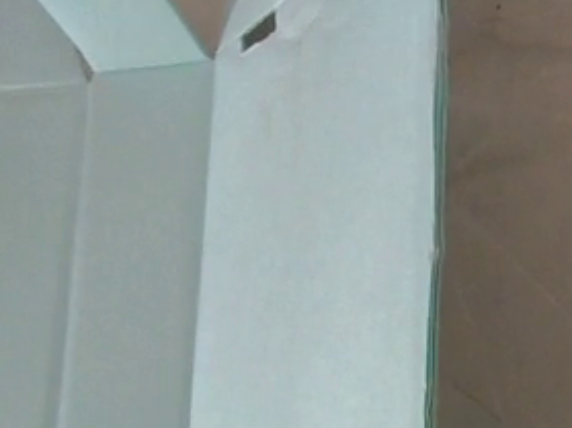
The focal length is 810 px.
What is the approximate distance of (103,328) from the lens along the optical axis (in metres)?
0.22

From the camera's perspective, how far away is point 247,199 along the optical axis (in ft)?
0.62

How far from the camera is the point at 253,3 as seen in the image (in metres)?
0.20

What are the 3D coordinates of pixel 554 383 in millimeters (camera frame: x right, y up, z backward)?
(58, -37, -168)

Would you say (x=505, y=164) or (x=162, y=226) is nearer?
(x=505, y=164)

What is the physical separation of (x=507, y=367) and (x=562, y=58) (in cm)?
7.2

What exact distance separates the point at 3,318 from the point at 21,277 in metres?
0.01

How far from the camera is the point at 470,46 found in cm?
19.0

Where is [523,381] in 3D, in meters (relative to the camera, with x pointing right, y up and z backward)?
(0.052, -0.037, -0.171)

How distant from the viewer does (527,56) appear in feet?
0.60

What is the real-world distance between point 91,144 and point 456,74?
104 mm

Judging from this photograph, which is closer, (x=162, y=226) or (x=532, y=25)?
(x=532, y=25)

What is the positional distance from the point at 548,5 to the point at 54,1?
12.1cm

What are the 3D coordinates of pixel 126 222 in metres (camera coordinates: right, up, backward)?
(-0.042, -0.002, -0.224)

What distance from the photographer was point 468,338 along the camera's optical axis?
0.18 metres

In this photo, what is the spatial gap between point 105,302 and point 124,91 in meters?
0.06

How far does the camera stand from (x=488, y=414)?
6.81 inches

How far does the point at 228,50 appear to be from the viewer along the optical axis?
0.21 meters

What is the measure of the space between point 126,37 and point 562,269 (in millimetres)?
127

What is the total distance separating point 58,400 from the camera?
222 mm
